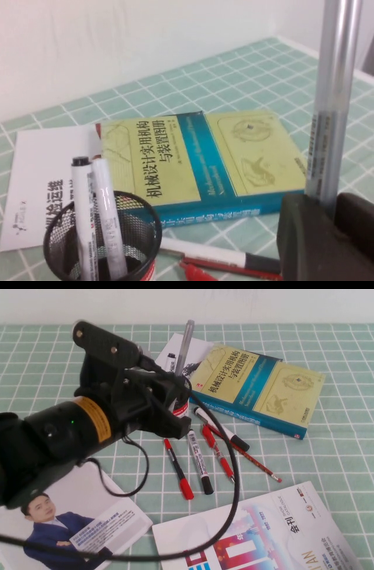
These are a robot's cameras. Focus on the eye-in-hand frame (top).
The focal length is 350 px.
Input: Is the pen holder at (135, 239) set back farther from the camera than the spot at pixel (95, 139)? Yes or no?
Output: No.
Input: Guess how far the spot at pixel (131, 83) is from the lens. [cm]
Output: The camera sees the spot at pixel (131, 83) at a depth of 64.1 cm.
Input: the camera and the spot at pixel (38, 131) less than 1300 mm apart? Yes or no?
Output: Yes.
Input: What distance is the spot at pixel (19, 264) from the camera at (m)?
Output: The spot at pixel (19, 264) has a depth from the camera of 0.363 m.
